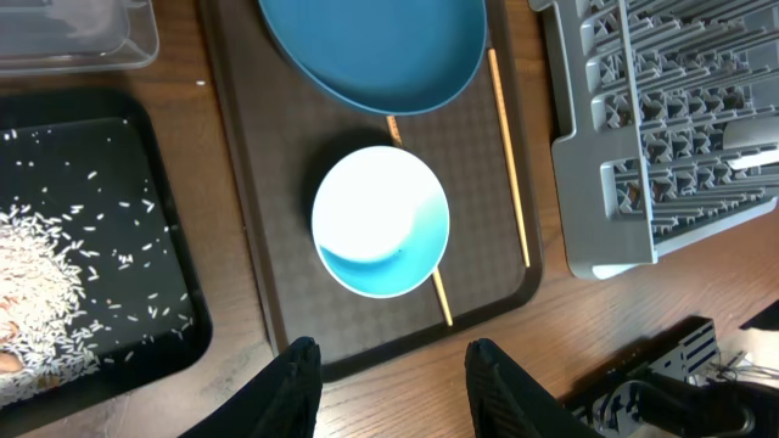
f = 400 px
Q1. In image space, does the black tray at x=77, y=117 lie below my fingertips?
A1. No

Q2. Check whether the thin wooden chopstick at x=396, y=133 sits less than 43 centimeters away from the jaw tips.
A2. Yes

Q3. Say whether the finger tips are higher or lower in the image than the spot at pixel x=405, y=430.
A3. Higher

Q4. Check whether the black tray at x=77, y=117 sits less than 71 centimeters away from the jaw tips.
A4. Yes

